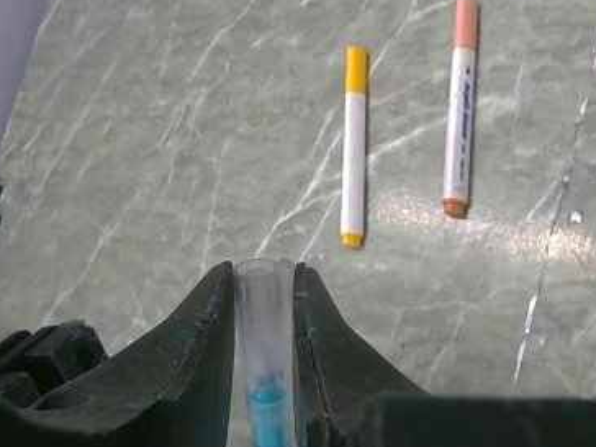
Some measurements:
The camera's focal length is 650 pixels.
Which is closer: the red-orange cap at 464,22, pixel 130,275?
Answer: red-orange cap at 464,22
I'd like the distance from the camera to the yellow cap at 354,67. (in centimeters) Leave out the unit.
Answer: 39.0
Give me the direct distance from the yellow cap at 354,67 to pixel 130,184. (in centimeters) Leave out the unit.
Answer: 20.3
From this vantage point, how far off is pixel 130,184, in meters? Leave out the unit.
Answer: 0.492
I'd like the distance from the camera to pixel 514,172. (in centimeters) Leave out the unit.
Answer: 33.3
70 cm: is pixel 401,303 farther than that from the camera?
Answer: No
